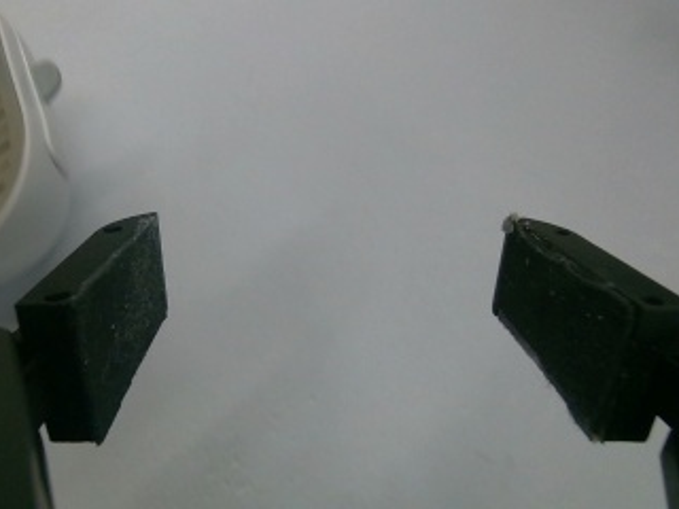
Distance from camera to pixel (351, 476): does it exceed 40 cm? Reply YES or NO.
NO.
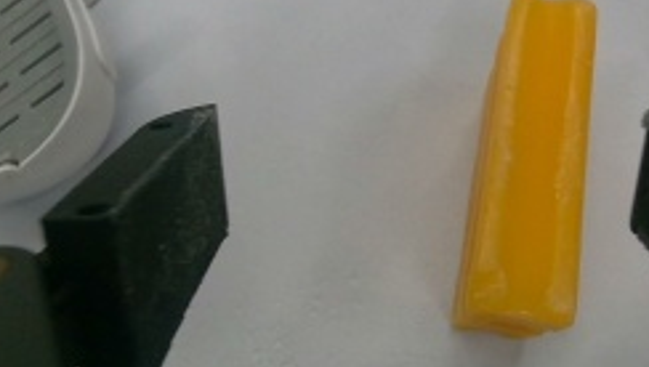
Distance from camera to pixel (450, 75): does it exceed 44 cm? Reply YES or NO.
NO.
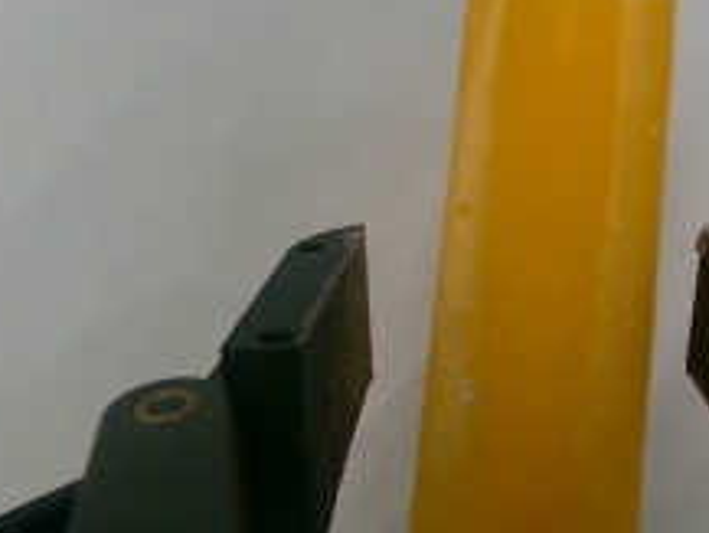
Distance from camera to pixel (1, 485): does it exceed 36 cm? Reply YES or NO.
NO.
